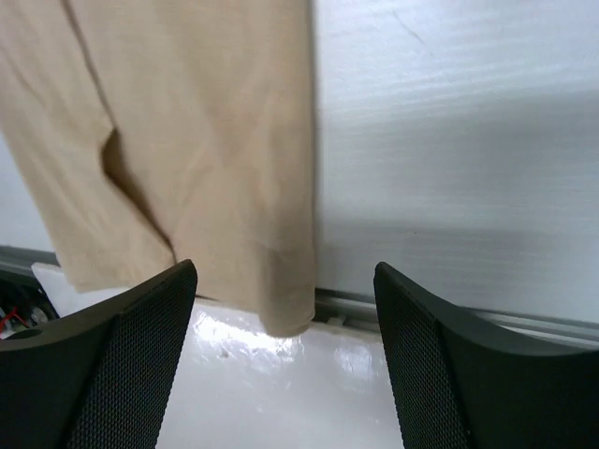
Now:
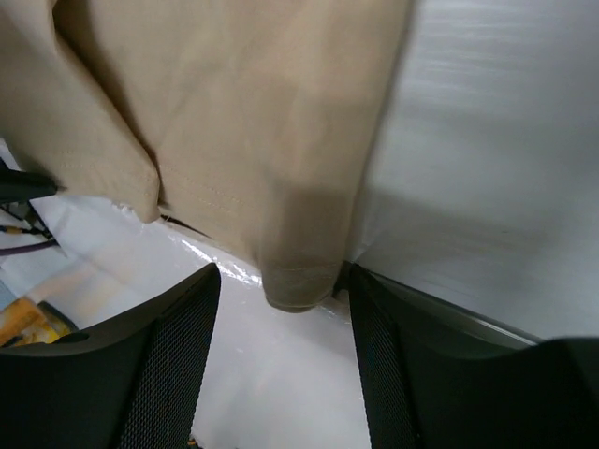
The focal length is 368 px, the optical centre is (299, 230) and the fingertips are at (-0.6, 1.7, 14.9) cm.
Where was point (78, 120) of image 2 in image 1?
[111, 226]
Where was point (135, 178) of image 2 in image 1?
[154, 261]
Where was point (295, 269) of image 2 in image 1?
[281, 297]
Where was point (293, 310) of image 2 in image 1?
[288, 334]
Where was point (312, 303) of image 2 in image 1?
[301, 322]
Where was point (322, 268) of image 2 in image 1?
[301, 291]
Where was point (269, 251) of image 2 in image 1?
[261, 290]
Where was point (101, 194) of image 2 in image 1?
[125, 282]
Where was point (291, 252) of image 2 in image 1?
[276, 283]
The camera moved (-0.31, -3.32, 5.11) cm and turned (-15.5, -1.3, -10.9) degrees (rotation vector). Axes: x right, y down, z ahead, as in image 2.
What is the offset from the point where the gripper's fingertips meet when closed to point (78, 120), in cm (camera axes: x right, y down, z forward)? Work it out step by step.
Same point in image 1: (111, 226)
Lens distortion: small
Without the rotation = (111, 226) rotated by (15.5, 1.3, 10.9) degrees = (126, 88)
Shift in x = 126 − 78 = 48 px
Pixels from centre = 126 − 299 = -173 px
Depth = (focal length × move right − pixels from centre × move ahead) ÷ shift = (368 × (-0.31) − (-173) × 5.11) ÷ 48 = (-114.08 − (-884.03)) ÷ 48 = 769.95 ÷ 48 = 16.0 cm
Right of the camera ≈ -9.8 cm
Down from the camera ≈ -4.9 cm
From the fingertips = (right, down, depth) − fingertips = (-9.8, -4.9, 16.0) − (-0.6, 1.7, 14.9) = (-9.2, -6.6, 1.1) cm
Between the fingers? no
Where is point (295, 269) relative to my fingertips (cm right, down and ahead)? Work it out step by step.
Same point in image 1: (281, 297)
Lens distortion: small
Without the rotation = (281, 297) rotated by (15.5, 1.3, 10.9) degrees = (287, 193)
Shift in y = 193 − 269 = -76 px
Pixels from centre = 193 − 230 = -37 px
Depth = (focal length × move down − pixels from centre × move ahead) ÷ shift = (368 × (-3.32) − (-37) × 5.11) ÷ (-76) = (-1221.76 − (-189.07)) ÷ (-76) = -1032.69 ÷ (-76) = 13.6 cm
Right of the camera = (x − centre x) × depth ÷ focal length = (295 − 299) × 13.6 ÷ 368 = -0.1 cm
Down from the camera = (y − centre y) × depth ÷ focal length = (269 − 230) × 13.6 ÷ 368 = 1.4 cm
From the fingertips = (right, down, depth) − fingertips = (-0.1, 1.4, 13.6) − (-0.6, 1.7, 14.9) = (0.5, -0.3, -1.3) cm
Between the fingers? maybe
